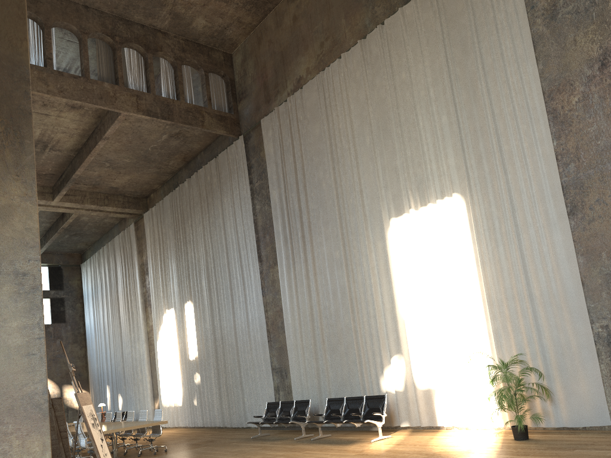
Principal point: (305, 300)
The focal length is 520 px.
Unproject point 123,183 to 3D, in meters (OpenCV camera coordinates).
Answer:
(-6.90, -4.40, 19.90)

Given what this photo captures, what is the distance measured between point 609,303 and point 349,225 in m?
5.78

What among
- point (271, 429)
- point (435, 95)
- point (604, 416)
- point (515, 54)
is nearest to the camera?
point (604, 416)

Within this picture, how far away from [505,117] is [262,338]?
8631mm

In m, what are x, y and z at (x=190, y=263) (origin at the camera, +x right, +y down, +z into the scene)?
(-4.01, -1.26, 18.30)

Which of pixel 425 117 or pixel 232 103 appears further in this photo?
pixel 232 103

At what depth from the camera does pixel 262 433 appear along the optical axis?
13.9 meters

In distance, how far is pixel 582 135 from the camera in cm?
831

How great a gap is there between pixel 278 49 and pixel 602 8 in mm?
8719

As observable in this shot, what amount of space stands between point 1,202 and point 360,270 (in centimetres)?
799

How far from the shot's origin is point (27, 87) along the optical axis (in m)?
5.57

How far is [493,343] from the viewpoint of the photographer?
9375 mm

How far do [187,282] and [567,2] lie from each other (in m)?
13.8

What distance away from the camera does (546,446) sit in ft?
24.4

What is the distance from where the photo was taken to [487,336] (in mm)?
9477

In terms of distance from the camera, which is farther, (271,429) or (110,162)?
(110,162)

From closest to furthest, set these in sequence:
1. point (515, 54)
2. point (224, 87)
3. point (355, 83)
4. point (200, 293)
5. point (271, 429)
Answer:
point (515, 54) < point (355, 83) < point (271, 429) < point (224, 87) < point (200, 293)

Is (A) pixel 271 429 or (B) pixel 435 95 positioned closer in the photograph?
(B) pixel 435 95

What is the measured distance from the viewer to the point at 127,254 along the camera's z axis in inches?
905

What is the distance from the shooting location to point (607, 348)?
8049 millimetres

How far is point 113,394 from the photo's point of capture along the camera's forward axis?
2447 cm

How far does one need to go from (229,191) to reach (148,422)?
7.53 metres

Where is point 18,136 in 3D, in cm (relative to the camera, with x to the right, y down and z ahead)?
(-297, -169, 542)
